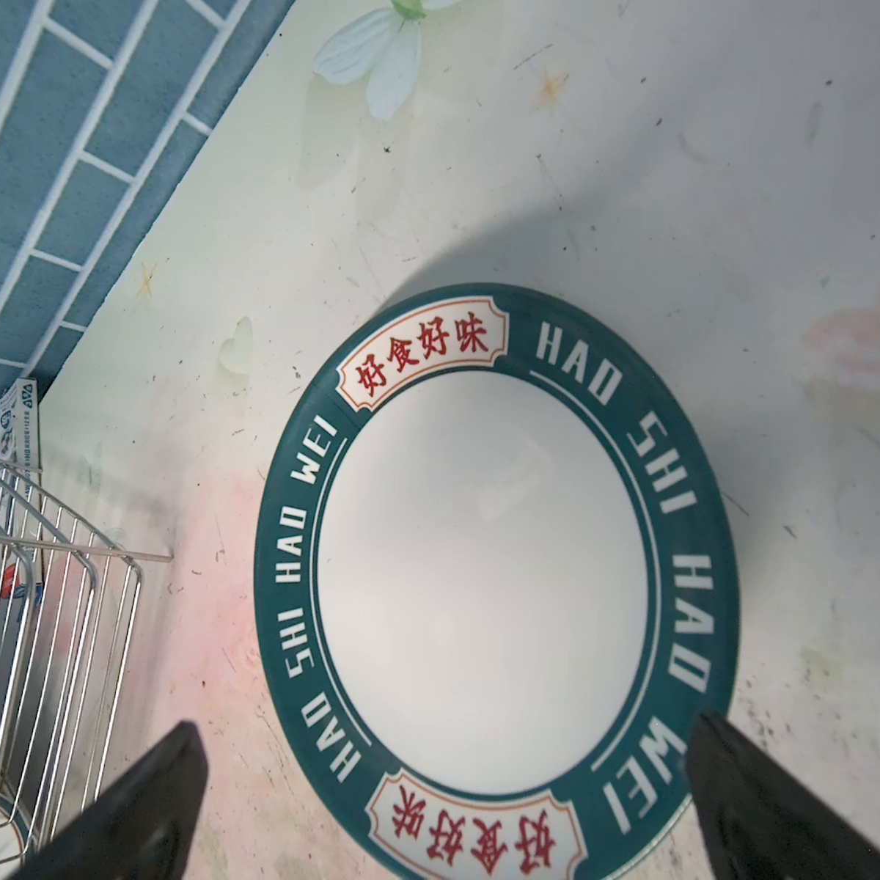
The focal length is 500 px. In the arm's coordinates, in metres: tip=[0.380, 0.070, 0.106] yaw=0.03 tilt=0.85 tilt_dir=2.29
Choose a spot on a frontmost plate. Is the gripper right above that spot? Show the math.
Frontmost plate: at (495, 563)
Going straight down, the gripper lands at: (574, 665)
Gap right in the image ≈ -0.028 m
Gap up in the image ≈ 0.029 m
Image right, in the arm's axes = (cos(yaw), sin(yaw)) = (cos(0.03), sin(0.03)) = (1.000, 0.030)
Image up, in the arm's axes = (-sin(yaw), cos(yaw)) = (-0.030, 1.000)
Move = gap right · image right + gap up · image up = -0.028 · (1.000, 0.030) + 0.029 · (-0.030, 1.000) = (-0.029, 0.028) m
New position = tip + move = (0.380, 0.070) + (-0.029, 0.028) = (0.351, 0.098) m
Distance to move = √((-0.029)² + 0.028²) = 0.040 m
Lined up (within 0.02 m)? 0.040 ≥ 0.02, so no
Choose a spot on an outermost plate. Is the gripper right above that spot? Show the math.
Outermost plate: at (578, 826)
Going straight down, the gripper lands at: (574, 665)
Gap right in the image ≈ 0.004 m
Gap up in the image ≈ -0.036 m
Image right, in the arm's axes = (cos(yaw), sin(yaw)) = (cos(0.03), sin(0.03)) = (1.000, 0.030)
Image up, in the arm's axes = (-sin(yaw), cos(yaw)) = (-0.030, 1.000)
Move = gap right · image right + gap up · image up = 0.004 · (1.000, 0.030) + (-0.036) · (-0.030, 1.000) = (0.005, -0.036) m
New position = tip + move = (0.380, 0.070) + (0.005, -0.036) = (0.385, 0.034) m
Distance to move = √(0.005² + (-0.036)²) = 0.036 m
Lined up (within 0.02 m)? 0.036 ≥ 0.02, so no
